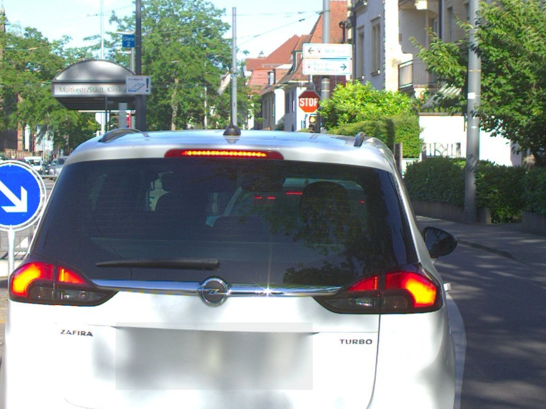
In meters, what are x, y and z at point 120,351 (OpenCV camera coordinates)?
(-0.56, 0.54, 5.89)

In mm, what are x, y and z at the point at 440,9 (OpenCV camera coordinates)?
(6985, -8096, 66993)

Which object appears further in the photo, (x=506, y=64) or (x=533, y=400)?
(x=506, y=64)

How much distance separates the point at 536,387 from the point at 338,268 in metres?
5.74

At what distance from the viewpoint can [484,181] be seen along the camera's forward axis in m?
34.8

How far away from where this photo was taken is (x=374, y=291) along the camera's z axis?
18.9ft

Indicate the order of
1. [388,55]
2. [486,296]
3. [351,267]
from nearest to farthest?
[351,267], [486,296], [388,55]

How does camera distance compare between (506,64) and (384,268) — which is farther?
(506,64)

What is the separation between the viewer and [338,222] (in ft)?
19.3

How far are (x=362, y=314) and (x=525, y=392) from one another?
17.9ft

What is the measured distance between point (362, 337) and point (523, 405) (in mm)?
4751

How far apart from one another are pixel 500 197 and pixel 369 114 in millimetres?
23489

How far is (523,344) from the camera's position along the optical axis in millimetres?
13740

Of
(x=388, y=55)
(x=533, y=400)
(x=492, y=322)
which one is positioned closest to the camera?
(x=533, y=400)

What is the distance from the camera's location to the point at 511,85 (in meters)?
35.0

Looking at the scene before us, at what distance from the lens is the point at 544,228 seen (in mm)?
30723

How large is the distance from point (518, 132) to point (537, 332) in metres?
23.5

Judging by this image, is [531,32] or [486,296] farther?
[531,32]

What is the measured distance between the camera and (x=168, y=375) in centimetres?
596

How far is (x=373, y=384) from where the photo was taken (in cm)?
587

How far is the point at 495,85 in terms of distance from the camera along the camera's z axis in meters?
34.9

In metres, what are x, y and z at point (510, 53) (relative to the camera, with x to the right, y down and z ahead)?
(5.11, -3.23, 34.57)

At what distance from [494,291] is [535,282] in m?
1.66
